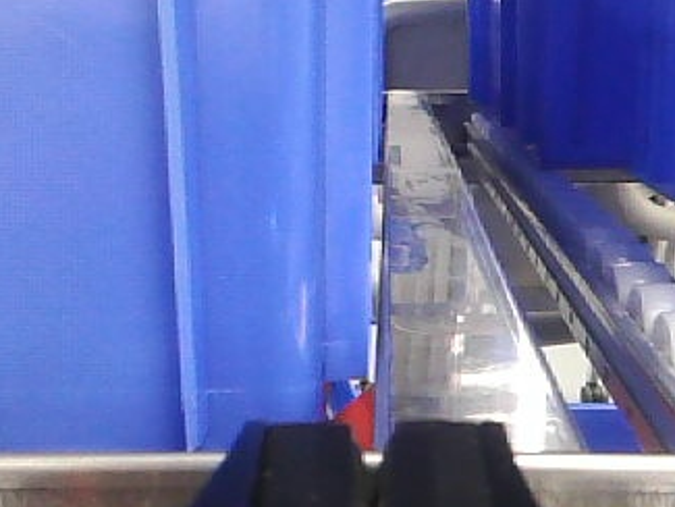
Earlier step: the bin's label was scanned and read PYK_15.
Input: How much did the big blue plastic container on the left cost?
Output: The photo can't tell me what it cost.
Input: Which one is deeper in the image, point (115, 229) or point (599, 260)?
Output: Point (599, 260)
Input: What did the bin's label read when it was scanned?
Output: PYK_15
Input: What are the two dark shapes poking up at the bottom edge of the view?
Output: The gripper's fingers
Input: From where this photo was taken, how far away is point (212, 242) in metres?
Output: 0.218 m
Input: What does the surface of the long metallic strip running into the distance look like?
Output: It is shiny and silvery, with bright glare and blotchy reflections.
